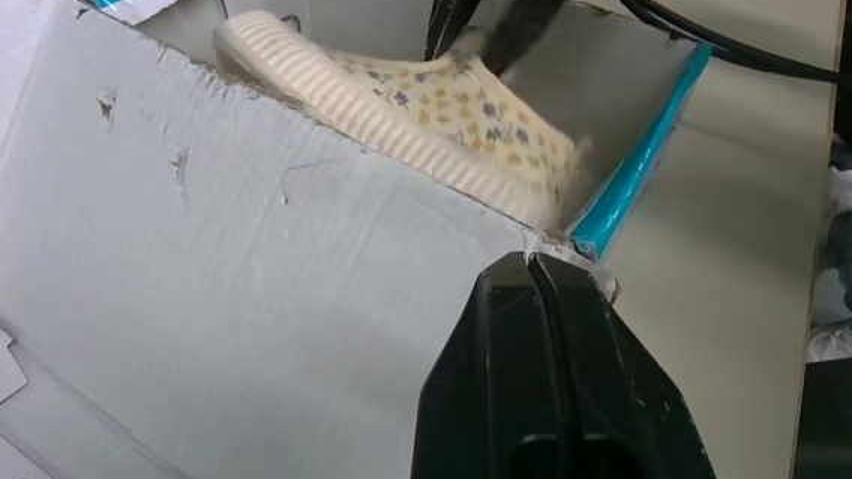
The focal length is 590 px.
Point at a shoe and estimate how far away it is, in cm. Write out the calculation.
Position in the image: (441, 114)
Edges: (247, 13), (573, 173)
Apparent size = √((573 - 247)² + (173 - 13)²) = 363 px
Real size ≈ 13.7 cm
Depth = focal length · real size / apparent size = 590 · 13.7 / 363 = 22.3 cm
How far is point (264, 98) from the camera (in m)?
0.155
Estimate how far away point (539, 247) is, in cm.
12.7
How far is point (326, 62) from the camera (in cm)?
21.8
